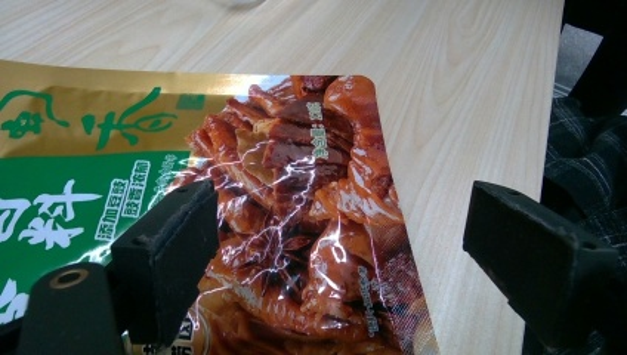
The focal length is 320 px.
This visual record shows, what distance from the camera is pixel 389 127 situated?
18.3 cm

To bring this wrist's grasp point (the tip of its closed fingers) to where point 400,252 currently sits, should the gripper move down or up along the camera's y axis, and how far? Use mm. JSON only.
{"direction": "down", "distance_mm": 24}

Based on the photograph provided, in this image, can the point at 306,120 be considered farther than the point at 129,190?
Yes

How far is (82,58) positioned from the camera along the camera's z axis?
0.603ft

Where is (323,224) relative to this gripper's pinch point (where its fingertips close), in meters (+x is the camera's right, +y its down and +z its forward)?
(-0.006, 0.012, 0.021)

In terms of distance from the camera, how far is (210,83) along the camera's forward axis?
0.587 ft

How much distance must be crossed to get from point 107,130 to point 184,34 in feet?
0.286

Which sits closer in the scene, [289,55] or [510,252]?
[510,252]

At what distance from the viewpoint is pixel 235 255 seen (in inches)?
4.87

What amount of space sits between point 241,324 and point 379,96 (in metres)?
0.146

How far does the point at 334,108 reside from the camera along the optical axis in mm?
176

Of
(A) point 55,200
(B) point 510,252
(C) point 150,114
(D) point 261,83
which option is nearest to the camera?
(B) point 510,252

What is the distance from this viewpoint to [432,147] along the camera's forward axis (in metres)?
0.179

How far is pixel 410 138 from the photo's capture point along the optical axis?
0.181 meters

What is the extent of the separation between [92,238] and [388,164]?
0.435 ft

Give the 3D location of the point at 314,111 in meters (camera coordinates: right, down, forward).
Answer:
(0.000, -0.035, 0.172)

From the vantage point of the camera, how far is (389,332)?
4.61 inches

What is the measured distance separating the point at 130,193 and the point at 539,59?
280 mm

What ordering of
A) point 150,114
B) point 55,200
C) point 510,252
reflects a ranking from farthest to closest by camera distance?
point 150,114
point 55,200
point 510,252

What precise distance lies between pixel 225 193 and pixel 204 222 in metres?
0.060

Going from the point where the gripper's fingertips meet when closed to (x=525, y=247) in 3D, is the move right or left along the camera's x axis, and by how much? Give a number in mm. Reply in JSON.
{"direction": "right", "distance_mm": 34}

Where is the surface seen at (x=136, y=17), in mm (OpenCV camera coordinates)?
(-115, -105, 208)

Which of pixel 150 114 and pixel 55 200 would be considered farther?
pixel 150 114

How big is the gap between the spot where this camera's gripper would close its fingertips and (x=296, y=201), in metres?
0.030

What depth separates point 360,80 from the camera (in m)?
0.188

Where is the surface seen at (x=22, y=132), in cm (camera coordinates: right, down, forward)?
(-13.5, -2.1, 14.8)

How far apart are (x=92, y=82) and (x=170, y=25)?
6.6cm
